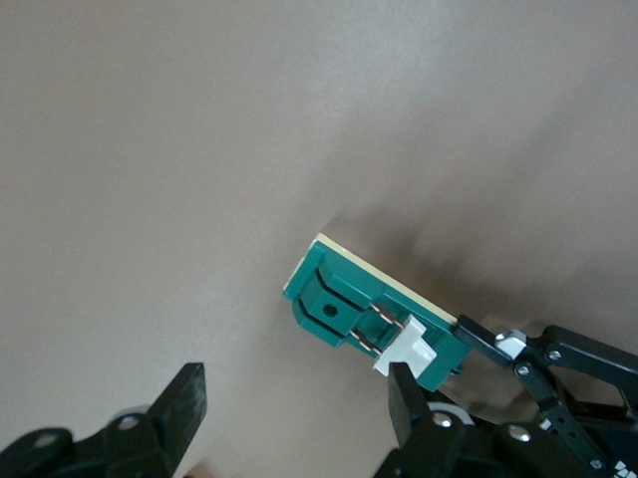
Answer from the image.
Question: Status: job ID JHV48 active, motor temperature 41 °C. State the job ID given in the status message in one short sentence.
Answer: The job ID is JHV48.

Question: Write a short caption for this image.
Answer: Teal part beside black robot grippers

Question: Which is farther out, the point at (x=407, y=352) or point (x=220, y=335)?
Answer: point (x=220, y=335)

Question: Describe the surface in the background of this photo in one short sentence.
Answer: It is a plain, smooth, greyish-beige surface with soft shadows on it.

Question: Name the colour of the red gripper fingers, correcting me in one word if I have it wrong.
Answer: Black

Question: what is distance of point (x=333, y=254) to the camera
Answer: around 23.4 cm

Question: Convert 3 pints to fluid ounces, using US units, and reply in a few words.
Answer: 48 US fluid ounces

